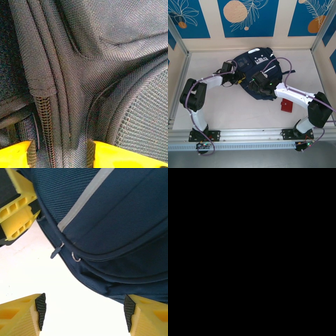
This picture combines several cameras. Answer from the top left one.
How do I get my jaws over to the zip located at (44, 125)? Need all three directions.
Left: 0.8cm, up: 1.6cm, forward: 0.1cm
